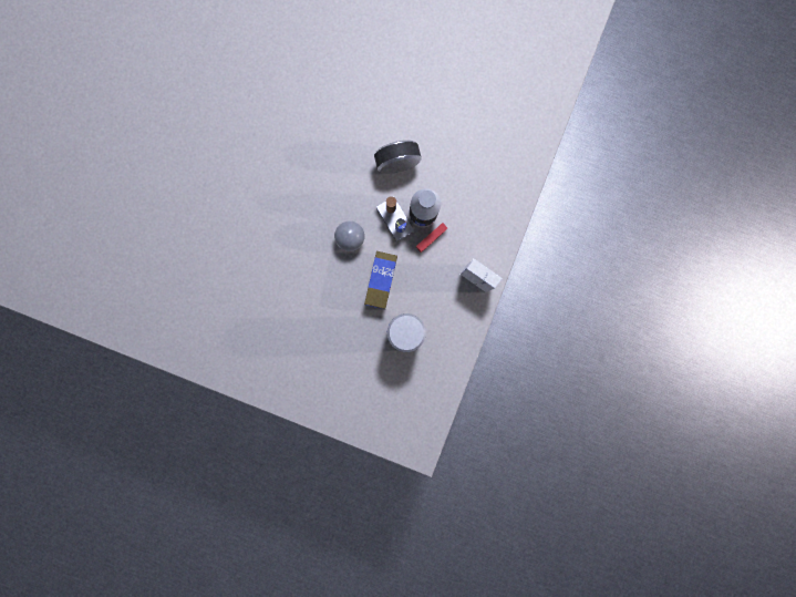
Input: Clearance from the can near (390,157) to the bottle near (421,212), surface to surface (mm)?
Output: 61
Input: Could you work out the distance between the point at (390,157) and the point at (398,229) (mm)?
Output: 131
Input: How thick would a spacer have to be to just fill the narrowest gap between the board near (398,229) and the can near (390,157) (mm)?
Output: 47
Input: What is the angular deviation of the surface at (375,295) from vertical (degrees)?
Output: 90
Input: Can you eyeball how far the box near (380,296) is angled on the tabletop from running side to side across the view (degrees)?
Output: 77
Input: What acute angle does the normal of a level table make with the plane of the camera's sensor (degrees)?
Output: 87
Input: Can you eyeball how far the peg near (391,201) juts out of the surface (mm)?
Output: 54
